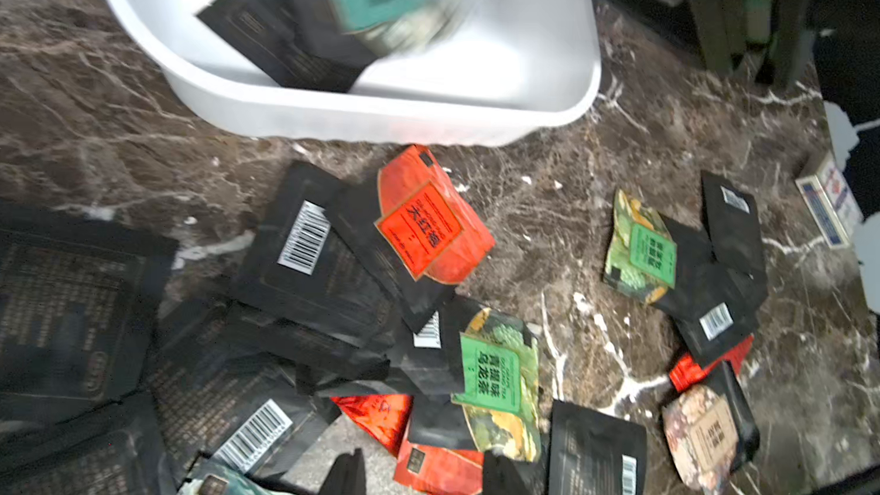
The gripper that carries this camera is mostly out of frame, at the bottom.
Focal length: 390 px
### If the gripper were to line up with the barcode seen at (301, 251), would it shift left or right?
To center on the barcode seen at (301, 251), the arm must translate left.

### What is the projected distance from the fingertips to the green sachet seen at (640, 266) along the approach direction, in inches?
Moving straight along its axis, the tool tip reaches the level of the green sachet seen at (640, 266) after 8.3 inches.

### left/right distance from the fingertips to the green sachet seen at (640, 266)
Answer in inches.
With respect to the gripper tips, the lateral displacement of the green sachet seen at (640, 266) is 6.4 inches to the right.

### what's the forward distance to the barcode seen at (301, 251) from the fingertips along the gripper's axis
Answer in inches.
The forward offset of the barcode seen at (301, 251) from the gripper's fingertips along the gripper's axis is 4.3 inches.

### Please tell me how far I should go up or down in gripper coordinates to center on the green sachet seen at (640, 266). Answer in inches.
The gripper's vertical error to the green sachet seen at (640, 266), expressed in its own frame, is 2.5 inches down.

